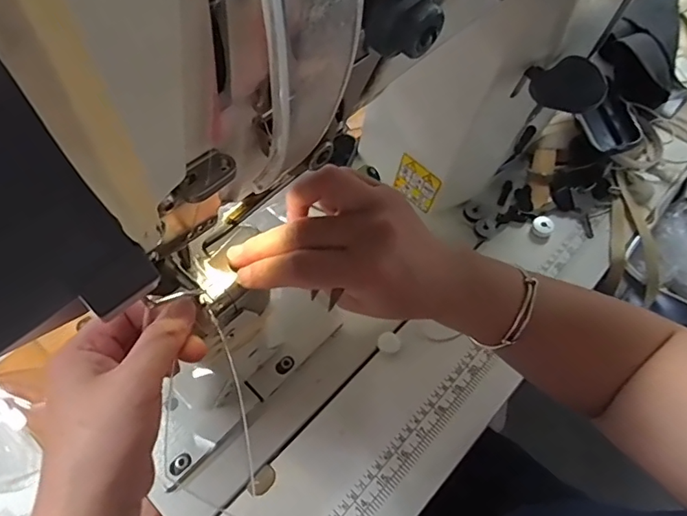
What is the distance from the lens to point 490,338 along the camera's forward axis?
13.50 inches

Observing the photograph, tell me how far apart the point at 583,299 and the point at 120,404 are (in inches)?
12.09

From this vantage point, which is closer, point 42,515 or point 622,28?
point 42,515

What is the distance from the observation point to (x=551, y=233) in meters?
0.537

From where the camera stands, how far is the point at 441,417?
0.440m

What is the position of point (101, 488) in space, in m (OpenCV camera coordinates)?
(-0.109, 0.104, 0.229)

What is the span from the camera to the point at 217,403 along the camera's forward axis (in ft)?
1.402

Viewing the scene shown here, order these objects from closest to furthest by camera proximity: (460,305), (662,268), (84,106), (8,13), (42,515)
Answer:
(8,13), (84,106), (42,515), (460,305), (662,268)

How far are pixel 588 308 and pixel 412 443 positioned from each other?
180 mm

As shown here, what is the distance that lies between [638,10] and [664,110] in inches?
4.92

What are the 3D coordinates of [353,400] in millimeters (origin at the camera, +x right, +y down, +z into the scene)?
(9, 125, 447)

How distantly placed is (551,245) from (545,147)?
13.5 cm

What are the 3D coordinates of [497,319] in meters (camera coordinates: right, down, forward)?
(0.101, 0.041, 0.333)

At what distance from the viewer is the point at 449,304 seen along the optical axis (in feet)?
1.050

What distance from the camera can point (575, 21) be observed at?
65.5 centimetres

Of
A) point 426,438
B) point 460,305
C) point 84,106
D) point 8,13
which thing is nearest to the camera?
point 8,13

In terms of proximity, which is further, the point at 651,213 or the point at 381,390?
the point at 651,213

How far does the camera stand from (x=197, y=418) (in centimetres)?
42.2

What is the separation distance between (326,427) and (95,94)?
0.372 meters

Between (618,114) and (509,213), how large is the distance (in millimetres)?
171

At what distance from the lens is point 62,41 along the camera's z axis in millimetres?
97

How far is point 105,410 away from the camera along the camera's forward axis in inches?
9.13
